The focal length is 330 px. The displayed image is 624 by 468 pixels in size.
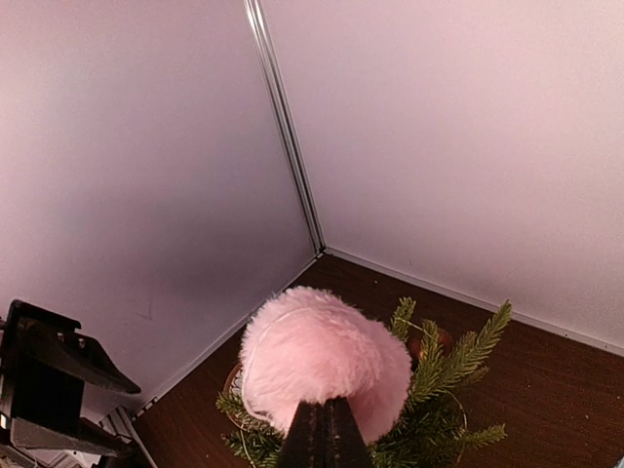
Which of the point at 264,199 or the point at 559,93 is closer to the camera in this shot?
the point at 559,93

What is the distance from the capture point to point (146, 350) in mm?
661

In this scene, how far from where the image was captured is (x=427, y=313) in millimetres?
701

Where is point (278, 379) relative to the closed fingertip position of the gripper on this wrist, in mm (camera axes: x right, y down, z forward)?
(-13, -10, 0)

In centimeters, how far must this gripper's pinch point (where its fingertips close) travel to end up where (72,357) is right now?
15.1

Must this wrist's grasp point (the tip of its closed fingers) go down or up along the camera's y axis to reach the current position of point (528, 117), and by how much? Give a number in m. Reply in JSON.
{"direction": "up", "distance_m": 0.239}

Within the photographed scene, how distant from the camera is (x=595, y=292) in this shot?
478 millimetres

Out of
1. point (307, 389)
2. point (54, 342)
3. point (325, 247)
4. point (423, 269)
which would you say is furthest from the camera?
point (325, 247)

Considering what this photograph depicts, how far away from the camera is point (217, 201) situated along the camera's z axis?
2.399ft

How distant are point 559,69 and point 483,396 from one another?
56.7 centimetres

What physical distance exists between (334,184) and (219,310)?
435 millimetres

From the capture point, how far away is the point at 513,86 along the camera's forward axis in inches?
16.84

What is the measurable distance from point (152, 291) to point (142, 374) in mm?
218

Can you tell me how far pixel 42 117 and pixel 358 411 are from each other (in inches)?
24.64

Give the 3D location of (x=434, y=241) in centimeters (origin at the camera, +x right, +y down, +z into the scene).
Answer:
(26.3, 2.1, 71.1)

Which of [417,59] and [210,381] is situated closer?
[417,59]

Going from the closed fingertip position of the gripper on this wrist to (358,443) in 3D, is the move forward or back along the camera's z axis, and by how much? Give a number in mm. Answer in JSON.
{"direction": "back", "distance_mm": 27}

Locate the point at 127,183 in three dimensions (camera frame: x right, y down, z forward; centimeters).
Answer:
(-36.4, -9.2, 56.0)

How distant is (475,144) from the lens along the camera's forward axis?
1.743ft

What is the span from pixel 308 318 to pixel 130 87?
2.020 feet

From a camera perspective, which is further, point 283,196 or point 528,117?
point 283,196

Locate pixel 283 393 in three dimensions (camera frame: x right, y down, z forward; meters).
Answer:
(-0.010, 0.049, 0.091)

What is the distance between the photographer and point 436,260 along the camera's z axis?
0.74 m

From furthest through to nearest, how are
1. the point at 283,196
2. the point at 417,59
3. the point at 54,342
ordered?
the point at 283,196, the point at 417,59, the point at 54,342

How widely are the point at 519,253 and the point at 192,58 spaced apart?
2.533 ft

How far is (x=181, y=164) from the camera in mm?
641

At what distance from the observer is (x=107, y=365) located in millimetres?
178
